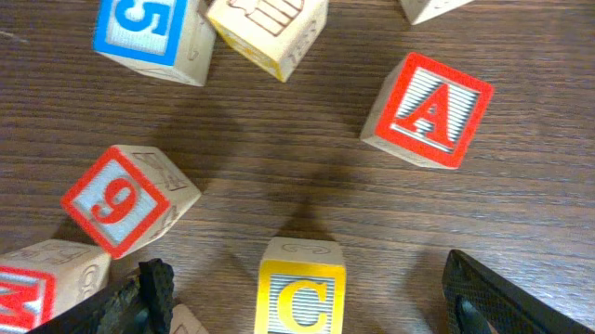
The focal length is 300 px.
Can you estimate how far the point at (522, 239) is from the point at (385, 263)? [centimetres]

Approximately 5.8 cm.

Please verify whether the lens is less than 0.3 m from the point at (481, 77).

Yes.

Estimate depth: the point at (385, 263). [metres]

Approximately 0.130 m.

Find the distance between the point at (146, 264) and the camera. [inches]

Approximately 3.5 in.

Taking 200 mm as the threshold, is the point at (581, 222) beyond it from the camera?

No.

